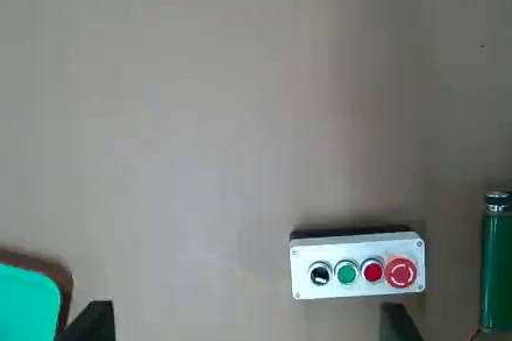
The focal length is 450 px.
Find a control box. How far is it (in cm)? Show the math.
Location: (367, 264)
Edges: (291, 267), (424, 262)
Size in the image = √((424 − 291)² + (267 − 262)²) = 133 px
Physical size ≈ 16.8 cm
Depth = focal length × physical size / size in the image = 450 × 16.8 / 133 = 56.8 cm
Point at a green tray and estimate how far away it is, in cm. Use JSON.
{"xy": [12, 303], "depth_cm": 66.1}
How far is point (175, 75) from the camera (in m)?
0.613
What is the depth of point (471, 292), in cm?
64.2
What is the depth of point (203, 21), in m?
0.602
